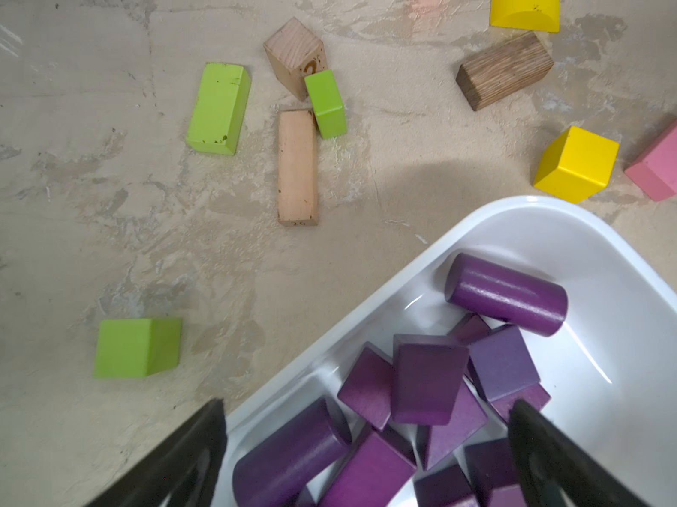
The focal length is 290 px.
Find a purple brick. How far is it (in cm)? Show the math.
Position in the image: (428, 377)
Edge pixels: (393, 383), (462, 386)
Apparent span = sqrt((462 - 393)^2 + (386 - 383)^2) = 69 px
Physical span ≈ 3.3 cm
Depth = focal length * physical span / apparent span = 290 * 3.3 / 69 = 13.9 cm
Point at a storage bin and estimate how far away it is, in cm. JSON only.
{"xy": [638, 356], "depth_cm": 14.9}
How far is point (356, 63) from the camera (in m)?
0.222
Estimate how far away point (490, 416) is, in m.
0.174
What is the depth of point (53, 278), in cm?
19.8
